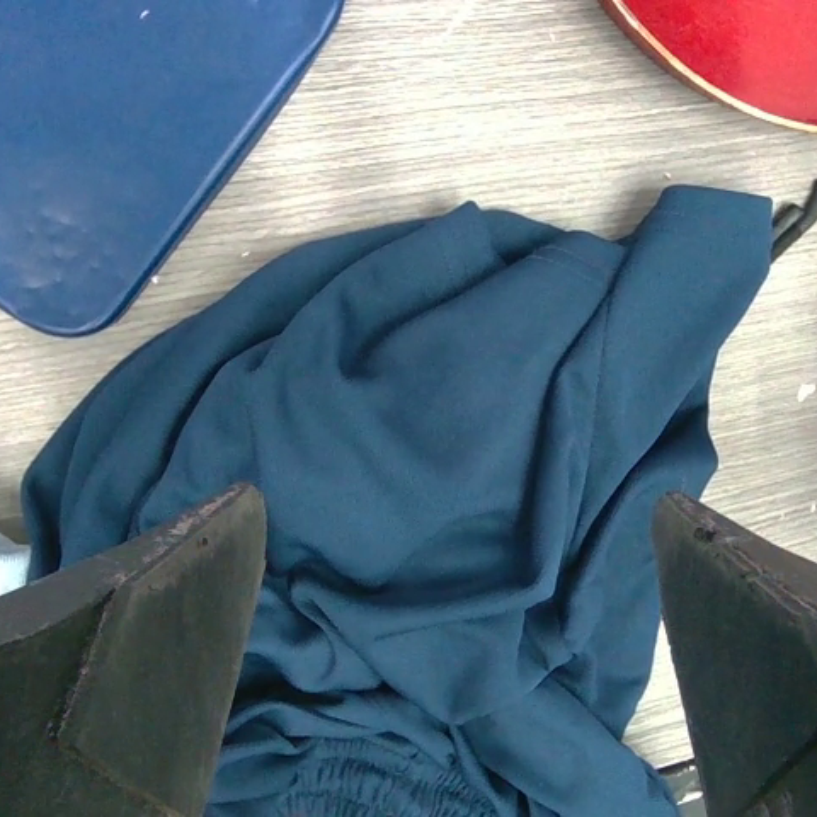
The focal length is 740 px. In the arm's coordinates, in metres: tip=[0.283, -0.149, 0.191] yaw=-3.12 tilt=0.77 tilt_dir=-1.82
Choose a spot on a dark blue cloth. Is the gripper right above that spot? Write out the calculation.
Dark blue cloth: pixel (439, 378)
Spot straight below the gripper: (378, 419)
Offset right in the image: about 0.024 m
Offset up in the image: about 0.012 m
Image right, in the arm's axes = (cos(yaw), sin(yaw)) = (cos(-3.12), sin(-3.12)) = (-1.000, -0.022)
Image up, in the arm's axes = (-sin(yaw), cos(yaw)) = (0.022, -1.000)
Move = offset right * image right + offset up * image up = 0.024 * (-1.000, -0.022) + 0.012 * (0.022, -1.000) = (-0.024, -0.013) m
Goal = tip + move = (0.283, -0.149) + (-0.024, -0.013) = (0.259, -0.162) m
Length of the move = sqrt((-0.024)^2 + (-0.013)^2) = 0.027 m
Lined up (within 0.02 m)? 0.027 >= 0.02, so no
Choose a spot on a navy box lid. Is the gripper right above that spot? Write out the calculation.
Navy box lid: pixel (29, 131)
Spot straight below the gripper: (378, 419)
Offset right in the image: about -0.118 m
Offset up in the image: about 0.103 m
Image right, in the arm's axes = (cos(yaw), sin(yaw)) = (cos(-3.12), sin(-3.12)) = (-1.000, -0.022)
Image up, in the arm's axes = (-sin(yaw), cos(yaw)) = (0.022, -1.000)
Move = offset right * image right + offset up * image up = -0.118 * (-1.000, -0.022) + 0.103 * (0.022, -1.000) = (0.120, -0.100) m
Goal = tip + move = (0.283, -0.149) + (0.120, -0.100) = (0.403, -0.249) m
Length of the move = sqrt(0.120^2 + (-0.100)^2) = 0.156 m
Lined up (within 0.02 m)? 0.156 >= 0.02, so no
